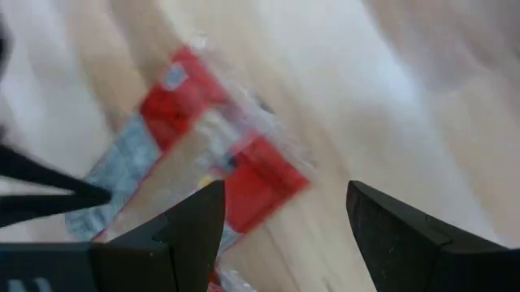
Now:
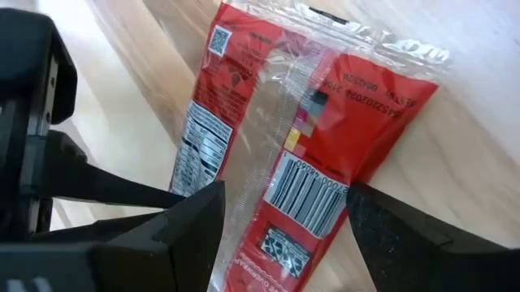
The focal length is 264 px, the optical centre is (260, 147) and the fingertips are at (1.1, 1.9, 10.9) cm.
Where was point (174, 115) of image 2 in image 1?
[116, 111]
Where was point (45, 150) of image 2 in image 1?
out of view
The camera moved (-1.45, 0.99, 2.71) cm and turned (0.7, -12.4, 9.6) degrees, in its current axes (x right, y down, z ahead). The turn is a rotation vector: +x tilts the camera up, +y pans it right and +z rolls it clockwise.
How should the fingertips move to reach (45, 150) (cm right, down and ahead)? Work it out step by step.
Same point in image 1: out of view, so can't triangulate
Estimated depth: about 10.8 cm
Right of the camera: about -9.0 cm
Down from the camera: about 0.1 cm
Offset = (right, down, depth) - fingertips = (-9.0, 0.1, 10.8) - (1.1, 1.9, 10.9) = (-10.1, -1.8, -0.1) cm
Would closing now pinch that exact spot? no
